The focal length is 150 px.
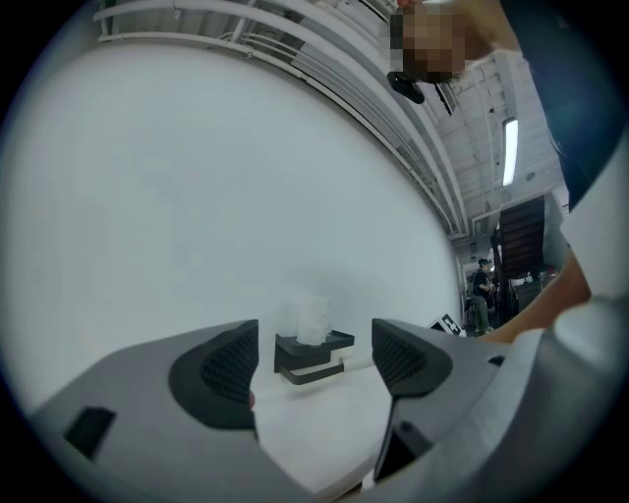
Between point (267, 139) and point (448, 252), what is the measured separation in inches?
125.98

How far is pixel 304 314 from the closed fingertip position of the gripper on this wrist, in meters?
0.22

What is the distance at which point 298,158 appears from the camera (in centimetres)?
48.7

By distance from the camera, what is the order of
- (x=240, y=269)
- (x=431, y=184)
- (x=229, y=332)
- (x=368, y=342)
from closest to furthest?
(x=229, y=332) < (x=240, y=269) < (x=368, y=342) < (x=431, y=184)

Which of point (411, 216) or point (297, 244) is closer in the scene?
point (297, 244)

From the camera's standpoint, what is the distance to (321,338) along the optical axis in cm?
28.5

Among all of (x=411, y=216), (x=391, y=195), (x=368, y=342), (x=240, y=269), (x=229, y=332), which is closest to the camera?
(x=229, y=332)

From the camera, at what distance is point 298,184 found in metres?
0.46

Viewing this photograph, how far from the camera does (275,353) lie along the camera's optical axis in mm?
293

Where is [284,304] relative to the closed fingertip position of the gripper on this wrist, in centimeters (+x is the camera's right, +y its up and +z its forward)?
(-7.9, -7.5, 22.7)

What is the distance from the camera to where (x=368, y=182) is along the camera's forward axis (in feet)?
2.50

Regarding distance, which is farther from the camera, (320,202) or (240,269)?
(320,202)

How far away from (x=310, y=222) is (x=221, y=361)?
421mm

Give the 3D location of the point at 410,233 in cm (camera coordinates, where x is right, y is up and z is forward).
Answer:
(71.2, 12.8, 98.4)

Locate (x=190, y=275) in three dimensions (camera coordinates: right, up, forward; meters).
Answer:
(-0.242, -0.049, 0.237)

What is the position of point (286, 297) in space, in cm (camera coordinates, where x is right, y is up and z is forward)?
(-6.7, -11.3, 34.5)

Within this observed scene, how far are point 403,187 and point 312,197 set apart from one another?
117.3 centimetres

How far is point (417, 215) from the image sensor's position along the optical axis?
123.9cm

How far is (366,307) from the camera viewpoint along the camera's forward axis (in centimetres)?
50.5

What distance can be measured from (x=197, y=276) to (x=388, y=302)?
2.275 feet

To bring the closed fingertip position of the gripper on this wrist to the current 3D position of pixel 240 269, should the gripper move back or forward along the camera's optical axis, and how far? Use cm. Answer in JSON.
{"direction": "forward", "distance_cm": 18.9}

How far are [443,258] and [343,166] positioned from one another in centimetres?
209.3

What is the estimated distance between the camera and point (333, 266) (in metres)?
0.46

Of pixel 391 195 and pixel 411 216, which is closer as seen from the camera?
pixel 391 195

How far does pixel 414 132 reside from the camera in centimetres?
88.5

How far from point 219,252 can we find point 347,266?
0.38m

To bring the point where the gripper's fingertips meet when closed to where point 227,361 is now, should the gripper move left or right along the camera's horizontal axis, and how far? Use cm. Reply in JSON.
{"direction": "left", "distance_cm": 4.6}
